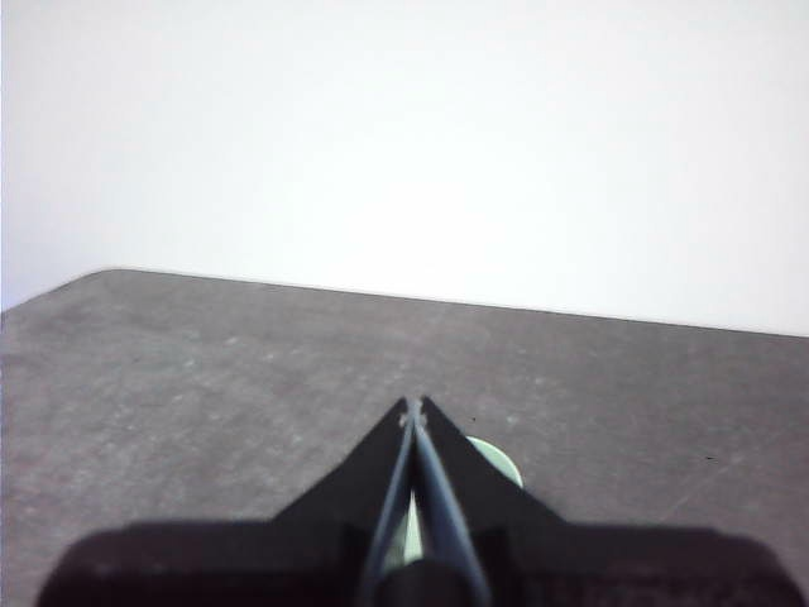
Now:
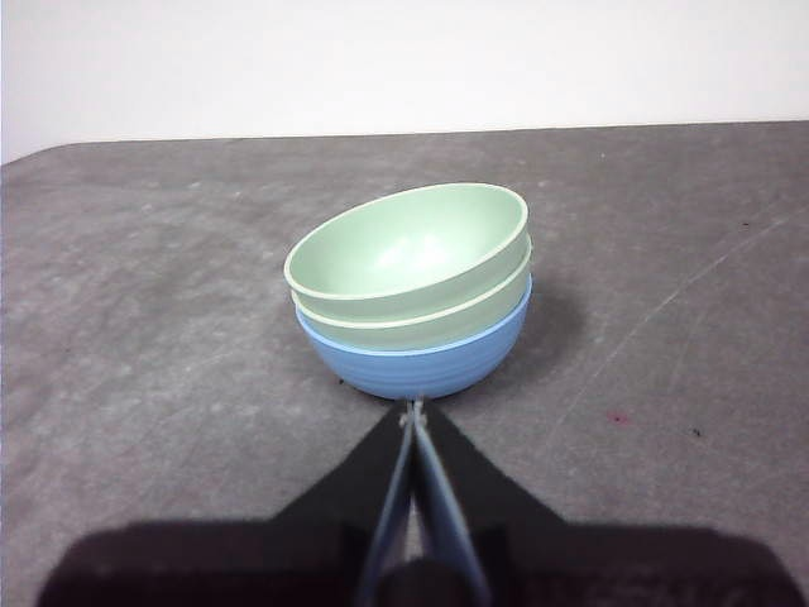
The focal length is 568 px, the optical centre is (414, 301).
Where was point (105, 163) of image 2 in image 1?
[150, 300]
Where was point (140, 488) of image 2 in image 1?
out of view
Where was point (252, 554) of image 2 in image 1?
on the gripper
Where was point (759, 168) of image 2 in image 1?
[726, 390]
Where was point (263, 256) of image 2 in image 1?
[293, 440]
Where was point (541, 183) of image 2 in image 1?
[538, 380]
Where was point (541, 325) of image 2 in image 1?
hidden
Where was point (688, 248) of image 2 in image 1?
[659, 481]
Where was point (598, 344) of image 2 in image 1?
hidden
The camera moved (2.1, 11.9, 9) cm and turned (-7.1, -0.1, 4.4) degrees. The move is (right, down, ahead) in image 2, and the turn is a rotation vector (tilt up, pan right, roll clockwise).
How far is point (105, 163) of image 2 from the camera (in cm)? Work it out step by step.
Same point in image 1: (150, 300)
Lens distortion: small
Corrected for the turn = (150, 300) rotated by (7.1, 0.1, -4.4) degrees = (148, 250)
Parallax in y = 250 - 163 = 87 px
Pixels from centre = 250 - 301 = -51 px
Depth = (focal length * move down - pixels from centre * move ahead) / parallax = (568 * 11.9 - (-51) * 9) / 87 = (6759.2 - (-459)) / 87 = 7218.2 / 87 = 83.0 cm
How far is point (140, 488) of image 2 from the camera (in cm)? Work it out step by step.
Same point in image 1: out of view, so can't triangulate
Estimated depth ~ 29.1 cm
